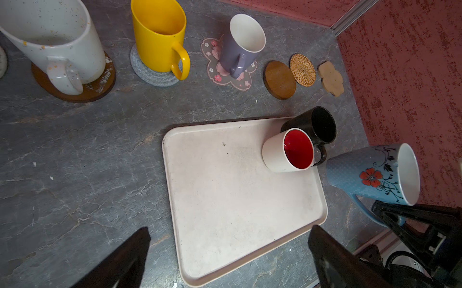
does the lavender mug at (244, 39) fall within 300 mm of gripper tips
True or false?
false

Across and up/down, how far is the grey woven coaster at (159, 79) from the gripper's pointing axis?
left 142 mm / up 46 mm

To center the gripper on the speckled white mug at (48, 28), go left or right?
left

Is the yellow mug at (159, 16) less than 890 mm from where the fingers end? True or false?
true

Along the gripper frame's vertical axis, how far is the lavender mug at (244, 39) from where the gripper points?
up 121 mm

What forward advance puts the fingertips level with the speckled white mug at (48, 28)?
227 mm

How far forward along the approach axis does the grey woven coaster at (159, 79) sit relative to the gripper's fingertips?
290 mm

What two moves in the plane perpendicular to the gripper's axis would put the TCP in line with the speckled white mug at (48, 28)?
left 269 mm / up 122 mm

